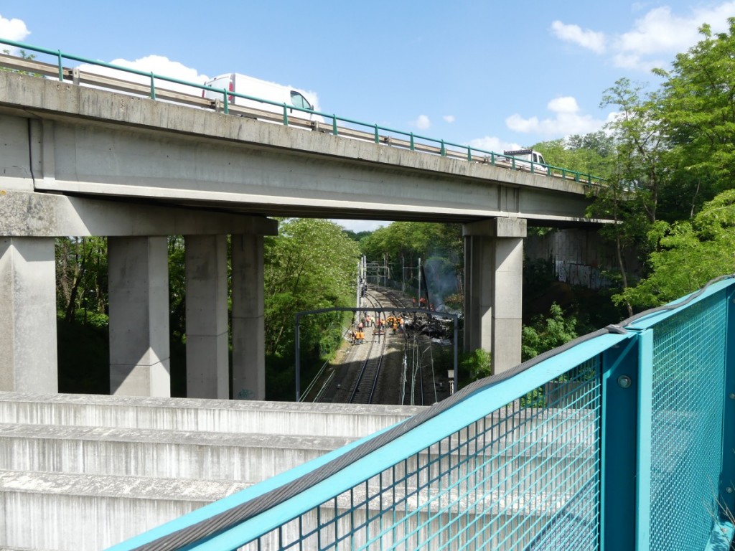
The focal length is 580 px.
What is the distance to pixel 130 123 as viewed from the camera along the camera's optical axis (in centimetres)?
1101

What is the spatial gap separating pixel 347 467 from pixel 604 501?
1.45 m

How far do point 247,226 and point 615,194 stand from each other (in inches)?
638

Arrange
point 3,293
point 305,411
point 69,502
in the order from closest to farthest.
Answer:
point 69,502
point 305,411
point 3,293

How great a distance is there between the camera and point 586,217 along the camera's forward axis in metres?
26.8

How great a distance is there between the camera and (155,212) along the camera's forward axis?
14.3 metres

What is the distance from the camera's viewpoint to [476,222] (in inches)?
982

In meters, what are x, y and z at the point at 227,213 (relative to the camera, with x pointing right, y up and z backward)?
(-4.70, 2.08, -19.59)

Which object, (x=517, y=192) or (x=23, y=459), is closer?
(x=23, y=459)

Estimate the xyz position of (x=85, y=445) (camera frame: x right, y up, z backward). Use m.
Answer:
(-3.27, -1.97, -6.79)

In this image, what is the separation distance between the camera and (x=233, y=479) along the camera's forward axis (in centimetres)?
668

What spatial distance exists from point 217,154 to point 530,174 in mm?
12945

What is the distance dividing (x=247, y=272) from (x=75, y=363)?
939 centimetres

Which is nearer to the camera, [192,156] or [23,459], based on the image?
[23,459]

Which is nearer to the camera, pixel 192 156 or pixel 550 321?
pixel 192 156

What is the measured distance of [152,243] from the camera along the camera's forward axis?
14211 millimetres

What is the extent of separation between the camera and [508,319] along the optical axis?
22.6 metres

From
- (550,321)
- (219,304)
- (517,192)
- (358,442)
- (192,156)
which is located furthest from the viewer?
(550,321)

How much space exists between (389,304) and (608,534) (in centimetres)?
6756

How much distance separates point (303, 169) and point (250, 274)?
8.66 metres

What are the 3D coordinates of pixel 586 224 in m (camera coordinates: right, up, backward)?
(12.99, 3.01, -34.75)

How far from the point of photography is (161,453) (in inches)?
265

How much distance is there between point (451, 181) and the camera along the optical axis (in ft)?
64.6
